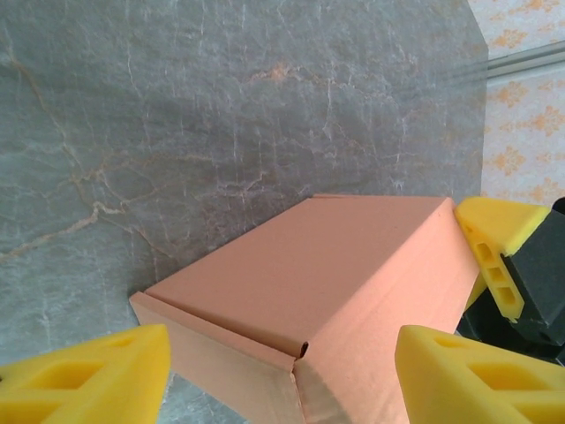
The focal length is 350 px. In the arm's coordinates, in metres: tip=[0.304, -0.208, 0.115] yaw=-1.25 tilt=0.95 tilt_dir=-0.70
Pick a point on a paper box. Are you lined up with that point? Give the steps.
Paper box: at (283, 321)
Going straight down, the gripper lands at: (115, 287)
Error right in the image ≈ 0.016 m
Error up in the image ≈ -0.002 m
Image right, in the arm's axes = (cos(yaw), sin(yaw)) = (cos(-1.25), sin(-1.25)) = (0.315, -0.949)
Image up, in the arm's axes = (-sin(yaw), cos(yaw)) = (0.949, 0.315)
Move = error right × image right + error up × image up = 0.016 × (0.315, -0.949) + (-0.002) × (0.949, 0.315) = (0.003, -0.016) m
Target = tip + move = (0.304, -0.208) + (0.003, -0.016) = (0.307, -0.224) m
Length of the move = √(0.003² + (-0.016)²) = 0.016 m
Lined up (within 0.02 m)? 0.016 < 0.02, so yes
